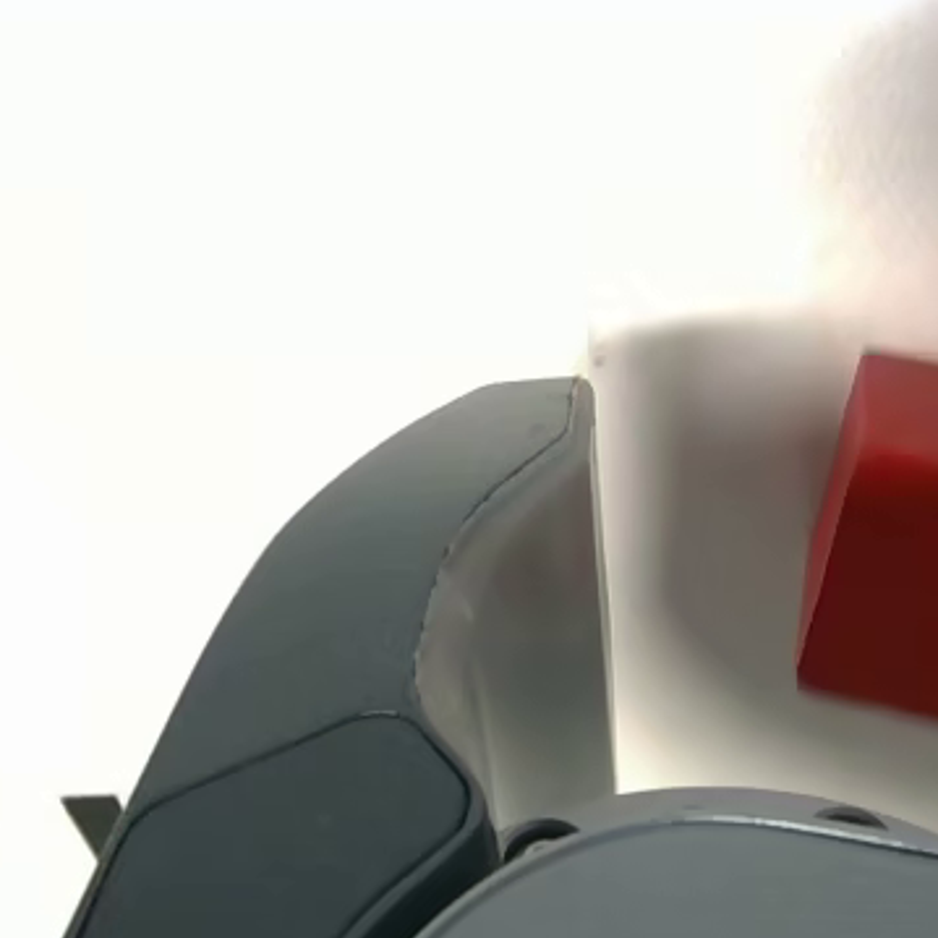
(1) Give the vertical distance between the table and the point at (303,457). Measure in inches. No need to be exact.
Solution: 0 inches
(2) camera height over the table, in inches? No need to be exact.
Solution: 6 inches
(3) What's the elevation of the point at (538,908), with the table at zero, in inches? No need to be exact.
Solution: 5 inches
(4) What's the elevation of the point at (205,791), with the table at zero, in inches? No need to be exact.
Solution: 5 inches
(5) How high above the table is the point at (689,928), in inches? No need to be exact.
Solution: 5 inches
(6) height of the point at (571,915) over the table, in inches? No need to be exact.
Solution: 5 inches
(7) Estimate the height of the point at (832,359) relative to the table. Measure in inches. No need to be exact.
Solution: 0 inches
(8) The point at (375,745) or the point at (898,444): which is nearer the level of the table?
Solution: the point at (898,444)
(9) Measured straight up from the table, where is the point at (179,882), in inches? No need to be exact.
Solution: 5 inches
